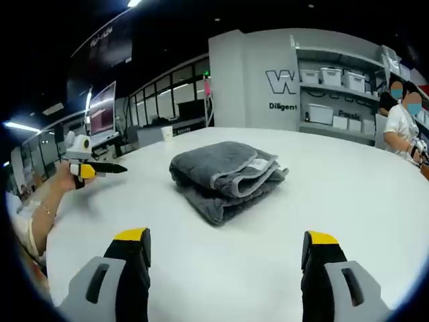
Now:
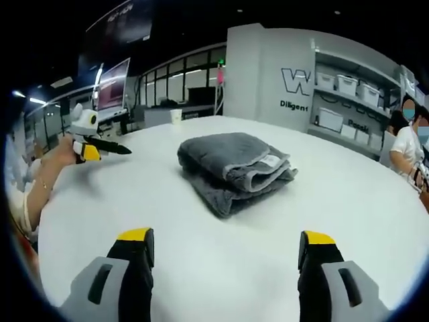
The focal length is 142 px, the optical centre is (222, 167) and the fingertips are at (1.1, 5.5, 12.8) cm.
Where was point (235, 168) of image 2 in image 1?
[222, 176]
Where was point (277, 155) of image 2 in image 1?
[265, 158]
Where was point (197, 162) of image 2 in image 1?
[187, 175]
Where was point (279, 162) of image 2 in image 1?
[267, 164]
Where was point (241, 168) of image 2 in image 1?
[228, 176]
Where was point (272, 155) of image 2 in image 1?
[259, 159]
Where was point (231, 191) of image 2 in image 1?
[221, 199]
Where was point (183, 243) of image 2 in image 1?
[181, 253]
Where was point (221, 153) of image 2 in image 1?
[208, 164]
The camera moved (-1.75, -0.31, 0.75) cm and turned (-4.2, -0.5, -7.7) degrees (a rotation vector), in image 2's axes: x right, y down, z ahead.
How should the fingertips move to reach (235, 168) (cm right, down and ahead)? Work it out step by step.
Same point in image 1: (222, 176)
Lens distortion: small
Corrected for the turn = (222, 176) rotated by (4.2, 0.5, 7.7) degrees = (223, 166)
Parallax in x = 223 − 235 = -12 px
Pixels from centre = 223 − 222 = 1 px
Depth = (focal length × move right − pixels from centre × move ahead) / parallax = (142 × (-1.75) − 1 × 0.75) / (-12) = (-248.5 − 0.75) / (-12) = -249.25 / (-12) = 20.8 cm
Right of the camera = (x − centre x) × depth / focal length = (235 − 222) × 20.8 / 142 = 1.9 cm
Down from the camera = (y − centre y) × depth / focal length = (168 − 167) × 20.8 / 142 = 0.1 cm
Offset = (right, down, depth) − fingertips = (1.9, 0.1, 20.8) − (1.1, 5.5, 12.8) = (0.8, -5.4, 8.0) cm
Would the fingertips close on that exact spot? no
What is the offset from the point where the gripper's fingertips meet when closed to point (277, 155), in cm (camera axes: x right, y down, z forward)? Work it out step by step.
Same point in image 1: (265, 158)
Lens distortion: small
Corrected for the turn = (265, 158) rotated by (4.2, 0.5, 7.7) degrees = (268, 153)
Parallax in x = 268 − 277 = -9 px, too small to triangulate
Depth ≈ 25.1 cm
Right of the camera ≈ 10.4 cm
Down from the camera ≈ -2.1 cm
Offset = (right, down, depth) − fingertips = (10.4, -2.1, 25.1) − (1.1, 5.5, 12.8) = (9.3, -7.6, 12.3) cm
Would the fingertips close on that exact spot? no
